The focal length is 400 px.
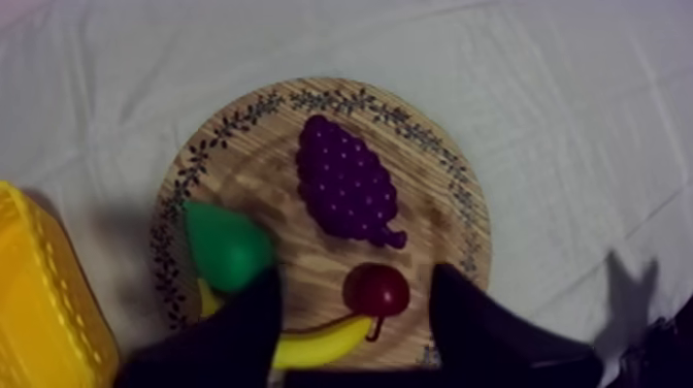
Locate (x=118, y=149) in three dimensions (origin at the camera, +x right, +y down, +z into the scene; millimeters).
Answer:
(-225, -47, 344)

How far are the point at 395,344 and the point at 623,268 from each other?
323 millimetres

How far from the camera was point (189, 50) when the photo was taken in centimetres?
36.7

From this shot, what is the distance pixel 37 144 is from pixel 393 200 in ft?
1.225

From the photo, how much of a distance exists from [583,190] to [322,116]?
1.055 feet

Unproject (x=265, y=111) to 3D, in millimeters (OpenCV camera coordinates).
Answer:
(-76, -80, 364)

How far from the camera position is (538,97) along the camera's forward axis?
0.427m

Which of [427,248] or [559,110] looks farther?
[559,110]

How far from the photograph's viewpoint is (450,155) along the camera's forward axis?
385 mm

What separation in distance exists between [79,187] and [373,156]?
0.951 ft

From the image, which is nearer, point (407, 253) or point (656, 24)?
point (407, 253)

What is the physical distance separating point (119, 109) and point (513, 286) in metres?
0.448

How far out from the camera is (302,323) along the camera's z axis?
35.5cm

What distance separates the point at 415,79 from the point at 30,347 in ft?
1.661

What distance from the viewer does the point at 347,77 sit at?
390 millimetres

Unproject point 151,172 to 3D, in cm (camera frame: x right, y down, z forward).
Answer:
(-18.6, -2.3, 34.8)

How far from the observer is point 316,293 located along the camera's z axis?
36.1 cm

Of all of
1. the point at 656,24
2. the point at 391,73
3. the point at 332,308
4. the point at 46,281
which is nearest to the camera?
the point at 46,281

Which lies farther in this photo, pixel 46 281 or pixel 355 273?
pixel 355 273

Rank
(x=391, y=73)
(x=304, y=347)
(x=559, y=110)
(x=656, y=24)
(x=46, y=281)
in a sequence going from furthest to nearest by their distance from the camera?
(x=656, y=24)
(x=559, y=110)
(x=391, y=73)
(x=304, y=347)
(x=46, y=281)

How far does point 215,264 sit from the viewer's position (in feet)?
0.981

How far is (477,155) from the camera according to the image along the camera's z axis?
1.319 ft

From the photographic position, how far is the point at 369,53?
0.398 metres
